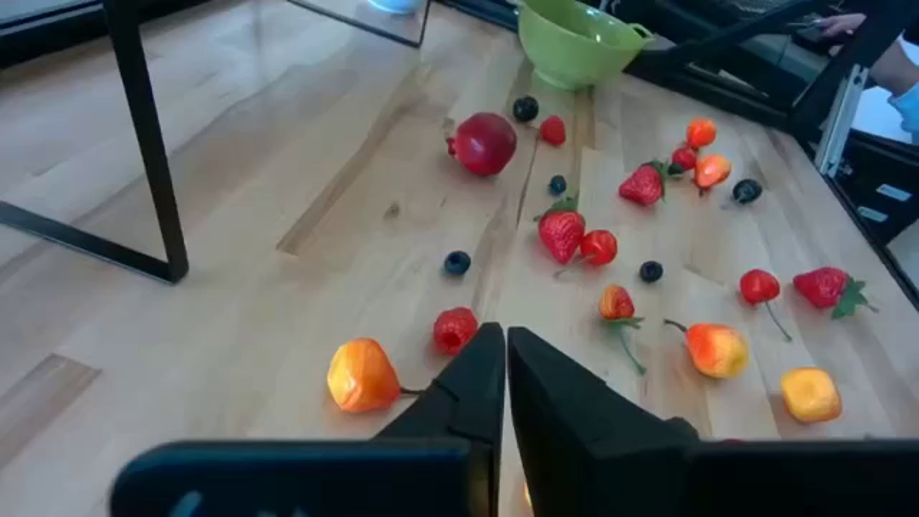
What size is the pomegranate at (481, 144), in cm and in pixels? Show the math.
Real size ≈ 4.9 cm
Endpoints: (463, 166), (503, 119)
Apparent size = √((503 - 463)² + (166 - 119)²) = 62 px
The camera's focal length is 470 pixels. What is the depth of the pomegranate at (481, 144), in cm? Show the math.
Distance = focal length · real size / apparent size = 470 · 4.9 / 62 = 37.1 cm
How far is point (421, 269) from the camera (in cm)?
29.7
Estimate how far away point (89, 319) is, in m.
0.22
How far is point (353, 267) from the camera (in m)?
0.28
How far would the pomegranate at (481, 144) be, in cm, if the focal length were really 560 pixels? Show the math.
Distance = focal length · real size / apparent size = 560 · 4.9 / 62 = 44.3 cm
